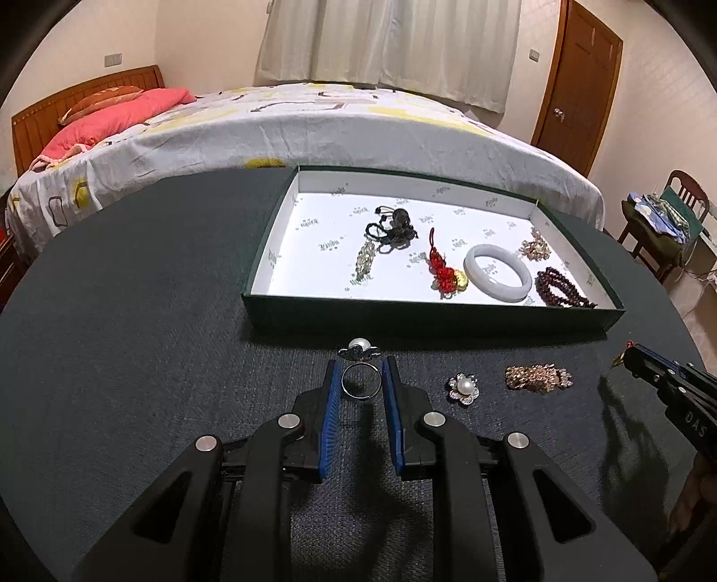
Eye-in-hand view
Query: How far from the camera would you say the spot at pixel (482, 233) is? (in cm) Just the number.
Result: 28.3
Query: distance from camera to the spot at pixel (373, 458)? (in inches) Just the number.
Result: 4.8
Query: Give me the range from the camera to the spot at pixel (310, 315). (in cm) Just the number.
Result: 15.2
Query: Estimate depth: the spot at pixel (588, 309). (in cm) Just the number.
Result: 16.3
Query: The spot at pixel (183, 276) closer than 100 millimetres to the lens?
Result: No.
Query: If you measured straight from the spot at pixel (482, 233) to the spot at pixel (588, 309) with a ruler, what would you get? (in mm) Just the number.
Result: 152
